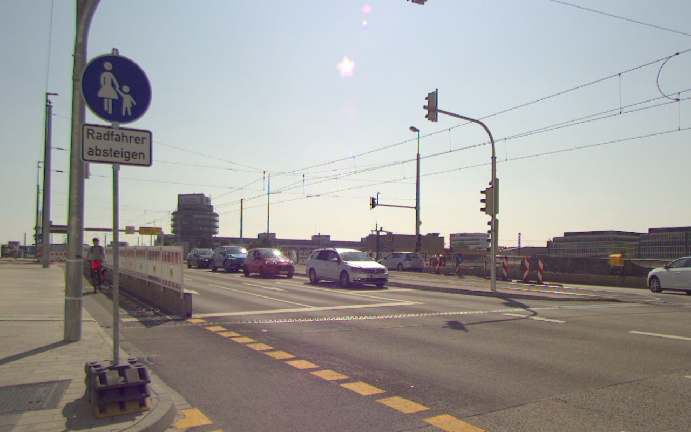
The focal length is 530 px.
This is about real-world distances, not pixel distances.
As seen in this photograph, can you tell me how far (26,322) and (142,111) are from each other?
545 cm

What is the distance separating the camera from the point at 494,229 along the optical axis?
18005 millimetres

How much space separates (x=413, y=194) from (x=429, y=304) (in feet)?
111

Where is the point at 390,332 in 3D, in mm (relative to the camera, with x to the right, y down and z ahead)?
(773, 1946, 9113)

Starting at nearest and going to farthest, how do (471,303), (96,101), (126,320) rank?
1. (96,101)
2. (126,320)
3. (471,303)

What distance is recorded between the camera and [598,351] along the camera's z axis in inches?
297

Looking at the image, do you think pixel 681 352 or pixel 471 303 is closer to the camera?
pixel 681 352

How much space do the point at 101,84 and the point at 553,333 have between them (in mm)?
7986

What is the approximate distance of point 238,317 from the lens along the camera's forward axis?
10.9 metres

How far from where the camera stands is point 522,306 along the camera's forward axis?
12.7 metres

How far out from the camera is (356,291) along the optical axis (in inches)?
666

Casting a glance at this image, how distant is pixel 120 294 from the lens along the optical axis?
15294 millimetres

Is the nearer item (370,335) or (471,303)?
(370,335)

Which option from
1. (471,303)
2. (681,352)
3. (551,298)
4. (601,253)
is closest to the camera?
(681,352)

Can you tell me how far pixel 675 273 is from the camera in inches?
802

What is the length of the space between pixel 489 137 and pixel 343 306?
8816 mm

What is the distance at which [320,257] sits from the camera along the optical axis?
2201 centimetres

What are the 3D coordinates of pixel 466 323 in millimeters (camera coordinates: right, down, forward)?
(2308, 1982, 10121)

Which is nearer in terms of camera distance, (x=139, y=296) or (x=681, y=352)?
(x=681, y=352)

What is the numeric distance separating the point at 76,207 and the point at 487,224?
13.6m

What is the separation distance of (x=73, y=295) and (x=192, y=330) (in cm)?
228

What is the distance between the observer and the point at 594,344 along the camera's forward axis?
8.00m

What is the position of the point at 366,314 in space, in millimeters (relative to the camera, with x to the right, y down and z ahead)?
(446, 2025, 11315)
